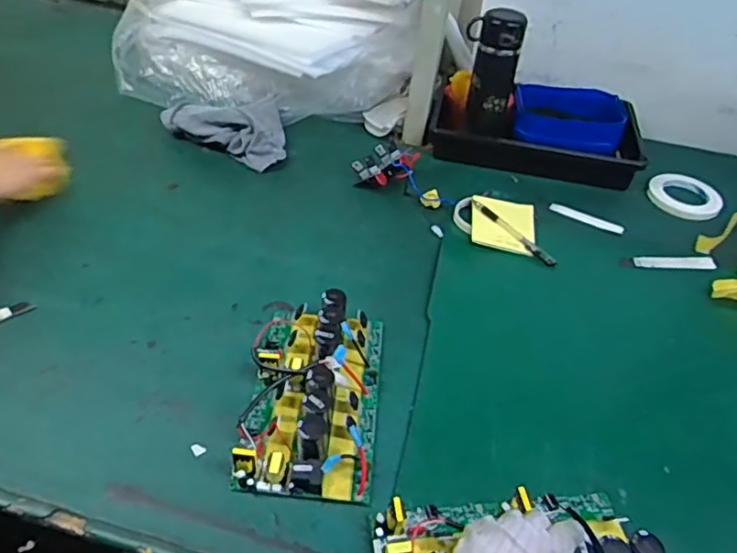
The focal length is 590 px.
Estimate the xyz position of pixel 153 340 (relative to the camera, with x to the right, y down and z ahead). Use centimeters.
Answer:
(-26.5, 7.9, 72.9)

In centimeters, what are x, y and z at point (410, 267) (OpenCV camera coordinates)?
(5.8, -1.3, 83.4)

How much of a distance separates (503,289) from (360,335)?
0.792ft

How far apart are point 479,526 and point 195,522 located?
0.868 feet

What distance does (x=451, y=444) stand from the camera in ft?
2.17

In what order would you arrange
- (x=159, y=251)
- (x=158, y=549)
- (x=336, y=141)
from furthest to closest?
(x=336, y=141), (x=159, y=251), (x=158, y=549)

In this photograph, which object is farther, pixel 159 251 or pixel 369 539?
pixel 159 251

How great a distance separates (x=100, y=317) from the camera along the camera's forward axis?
0.75 metres

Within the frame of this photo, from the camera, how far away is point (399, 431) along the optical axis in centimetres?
65.1

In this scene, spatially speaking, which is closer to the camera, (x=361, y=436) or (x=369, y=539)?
(x=369, y=539)

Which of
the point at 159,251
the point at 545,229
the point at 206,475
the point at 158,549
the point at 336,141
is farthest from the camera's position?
the point at 336,141

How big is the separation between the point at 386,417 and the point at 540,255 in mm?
386

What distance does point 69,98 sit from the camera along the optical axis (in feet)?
3.65

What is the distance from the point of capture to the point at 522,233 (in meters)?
0.92

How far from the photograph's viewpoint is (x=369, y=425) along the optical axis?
650 mm

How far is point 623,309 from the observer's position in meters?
0.82

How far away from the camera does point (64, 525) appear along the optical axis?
0.55 meters

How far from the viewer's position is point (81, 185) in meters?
0.92

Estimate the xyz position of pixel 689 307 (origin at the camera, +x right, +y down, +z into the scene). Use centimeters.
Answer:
(44.5, 4.3, 83.3)

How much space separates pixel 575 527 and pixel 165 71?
3.573 feet

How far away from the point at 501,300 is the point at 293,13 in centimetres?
66.5

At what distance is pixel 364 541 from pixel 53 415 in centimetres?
36.0
